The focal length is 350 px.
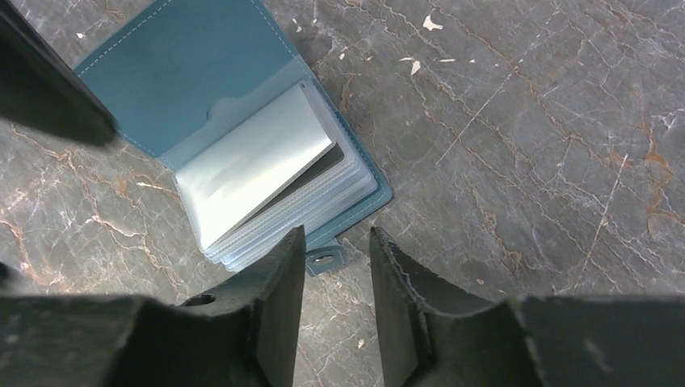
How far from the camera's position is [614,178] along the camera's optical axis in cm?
17.6

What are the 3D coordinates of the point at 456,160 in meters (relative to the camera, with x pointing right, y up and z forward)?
(0.063, 0.018, 0.190)

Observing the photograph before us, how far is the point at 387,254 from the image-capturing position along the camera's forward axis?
0.107m

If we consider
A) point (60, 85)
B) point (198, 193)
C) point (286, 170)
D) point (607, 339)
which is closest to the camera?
point (607, 339)

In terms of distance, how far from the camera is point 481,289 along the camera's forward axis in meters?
0.187

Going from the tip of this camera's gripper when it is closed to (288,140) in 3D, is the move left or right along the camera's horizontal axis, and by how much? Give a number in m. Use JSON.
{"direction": "left", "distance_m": 0.025}

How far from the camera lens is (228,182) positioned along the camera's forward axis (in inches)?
7.39

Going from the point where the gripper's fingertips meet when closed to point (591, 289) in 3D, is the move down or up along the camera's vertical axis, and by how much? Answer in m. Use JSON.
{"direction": "down", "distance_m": 0.032}

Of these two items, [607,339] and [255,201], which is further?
[255,201]

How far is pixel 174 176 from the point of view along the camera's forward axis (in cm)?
21.1

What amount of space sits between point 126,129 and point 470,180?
0.601 feet

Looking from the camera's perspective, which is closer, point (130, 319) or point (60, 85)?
point (130, 319)

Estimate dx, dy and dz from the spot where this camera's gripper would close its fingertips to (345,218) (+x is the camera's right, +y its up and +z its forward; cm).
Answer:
(0.4, 0.3, 4.4)

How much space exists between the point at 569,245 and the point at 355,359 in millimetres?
131

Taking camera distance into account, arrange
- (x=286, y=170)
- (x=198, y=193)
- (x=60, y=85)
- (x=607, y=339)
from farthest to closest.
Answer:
(x=198, y=193), (x=286, y=170), (x=60, y=85), (x=607, y=339)

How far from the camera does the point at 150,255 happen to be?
0.727 ft

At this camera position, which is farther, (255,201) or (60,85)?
(255,201)

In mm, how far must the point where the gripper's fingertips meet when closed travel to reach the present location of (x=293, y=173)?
40

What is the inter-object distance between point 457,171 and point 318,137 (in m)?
0.078

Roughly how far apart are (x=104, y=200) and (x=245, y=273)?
18.8cm

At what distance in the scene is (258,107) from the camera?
0.200 meters

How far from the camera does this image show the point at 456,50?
190 millimetres

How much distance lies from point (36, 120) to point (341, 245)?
14.2 cm

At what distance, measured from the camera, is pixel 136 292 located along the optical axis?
223 mm

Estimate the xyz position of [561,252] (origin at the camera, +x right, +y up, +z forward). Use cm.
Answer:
(11.5, -3.0, 18.0)

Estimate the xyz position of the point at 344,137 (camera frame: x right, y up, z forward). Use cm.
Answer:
(0.2, 3.0, 18.0)

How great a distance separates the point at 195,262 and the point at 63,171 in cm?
11.4
